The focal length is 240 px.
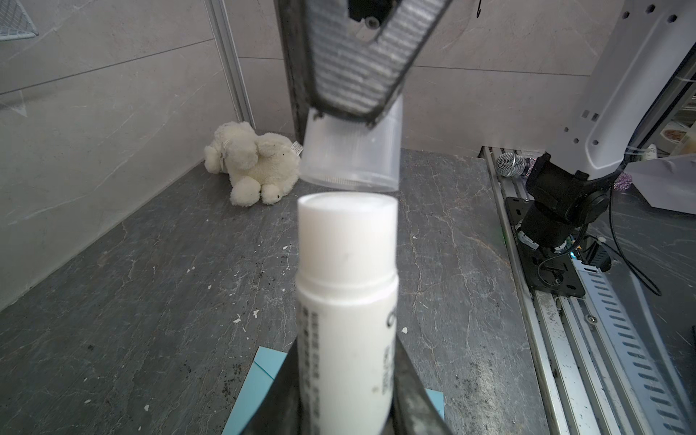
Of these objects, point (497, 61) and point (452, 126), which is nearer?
point (497, 61)

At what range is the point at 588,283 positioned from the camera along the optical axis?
35.9 centimetres

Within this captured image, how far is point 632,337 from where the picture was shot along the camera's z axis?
0.304 meters

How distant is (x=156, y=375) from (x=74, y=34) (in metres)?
0.515

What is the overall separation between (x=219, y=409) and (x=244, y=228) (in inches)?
10.35

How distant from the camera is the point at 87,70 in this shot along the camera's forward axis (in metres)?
0.420

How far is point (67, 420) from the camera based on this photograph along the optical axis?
256mm

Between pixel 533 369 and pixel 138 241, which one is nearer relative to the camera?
pixel 533 369

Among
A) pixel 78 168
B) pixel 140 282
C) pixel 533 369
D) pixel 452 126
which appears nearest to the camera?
pixel 533 369

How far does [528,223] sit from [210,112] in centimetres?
78.4

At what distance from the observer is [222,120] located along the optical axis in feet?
2.372

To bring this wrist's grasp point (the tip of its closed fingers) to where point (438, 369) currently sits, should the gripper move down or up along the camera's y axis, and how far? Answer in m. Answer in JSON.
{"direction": "down", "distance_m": 0.128}

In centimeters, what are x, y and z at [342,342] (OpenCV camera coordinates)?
(-0.1, 2.7, 5.2)

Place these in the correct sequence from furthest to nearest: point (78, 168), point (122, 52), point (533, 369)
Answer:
point (122, 52), point (78, 168), point (533, 369)

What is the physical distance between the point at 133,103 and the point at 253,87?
1.078ft

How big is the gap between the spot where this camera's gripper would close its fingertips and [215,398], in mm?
269

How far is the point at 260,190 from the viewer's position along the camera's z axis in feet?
1.583

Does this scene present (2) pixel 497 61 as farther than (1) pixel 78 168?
Yes

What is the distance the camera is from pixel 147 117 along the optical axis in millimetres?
525

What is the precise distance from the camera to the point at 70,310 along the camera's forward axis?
343mm

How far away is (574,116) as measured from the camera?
291 millimetres

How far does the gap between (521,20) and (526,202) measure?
1.137ft

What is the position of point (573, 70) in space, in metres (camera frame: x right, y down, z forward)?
(0.480, -0.268, 0.515)

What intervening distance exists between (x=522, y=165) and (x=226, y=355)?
634 millimetres

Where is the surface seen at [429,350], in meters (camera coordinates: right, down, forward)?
(0.101, 0.167, 0.299)

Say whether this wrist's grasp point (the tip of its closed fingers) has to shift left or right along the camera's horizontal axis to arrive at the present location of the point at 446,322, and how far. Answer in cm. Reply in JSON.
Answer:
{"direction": "right", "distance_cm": 13.3}

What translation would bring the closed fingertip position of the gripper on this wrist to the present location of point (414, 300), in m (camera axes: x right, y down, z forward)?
(0.096, 0.075, 0.252)
